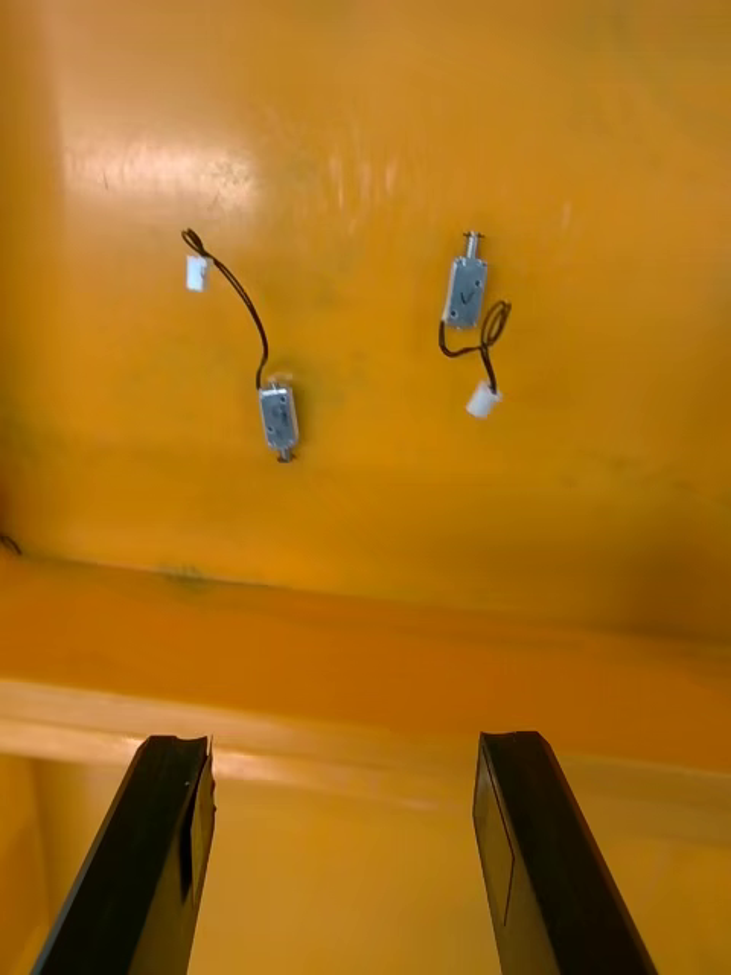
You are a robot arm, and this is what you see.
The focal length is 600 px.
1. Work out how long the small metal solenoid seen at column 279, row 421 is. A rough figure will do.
3 centimetres.
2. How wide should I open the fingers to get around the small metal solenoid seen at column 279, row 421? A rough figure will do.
1 centimetre.
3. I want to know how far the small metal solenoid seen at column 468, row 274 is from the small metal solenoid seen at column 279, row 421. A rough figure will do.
8 centimetres.
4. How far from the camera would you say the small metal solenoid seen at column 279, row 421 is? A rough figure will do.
21 centimetres.
